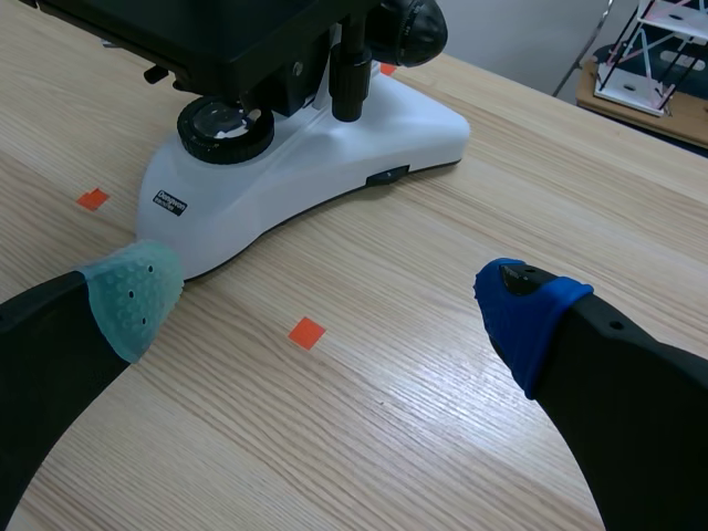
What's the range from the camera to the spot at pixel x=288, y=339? 30.5 cm
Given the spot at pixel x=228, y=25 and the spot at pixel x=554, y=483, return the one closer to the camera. The spot at pixel x=228, y=25
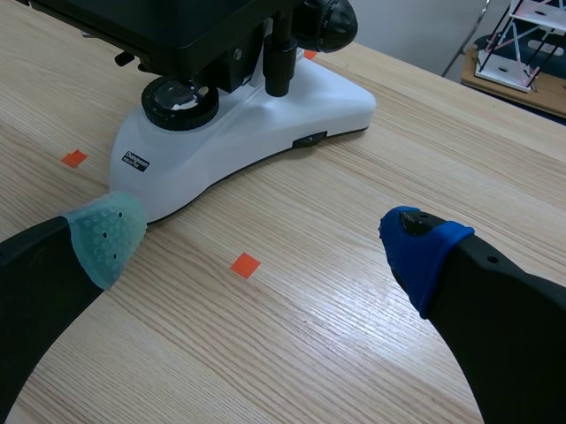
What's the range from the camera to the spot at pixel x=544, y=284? 6.7 cm
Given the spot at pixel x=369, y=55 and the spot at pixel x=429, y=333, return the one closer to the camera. The spot at pixel x=429, y=333
